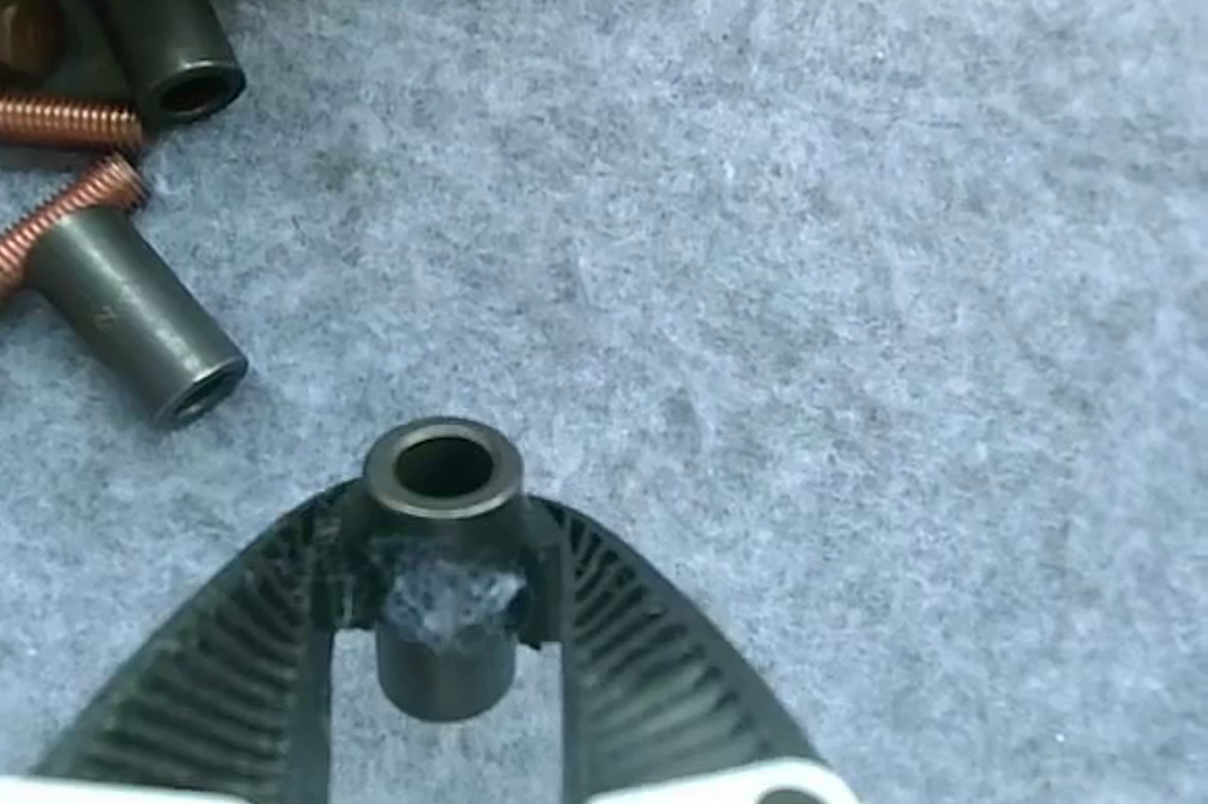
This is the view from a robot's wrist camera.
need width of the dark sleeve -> 0.9 inches
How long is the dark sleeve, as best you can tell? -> 1.4 inches
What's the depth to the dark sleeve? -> 4.5 inches
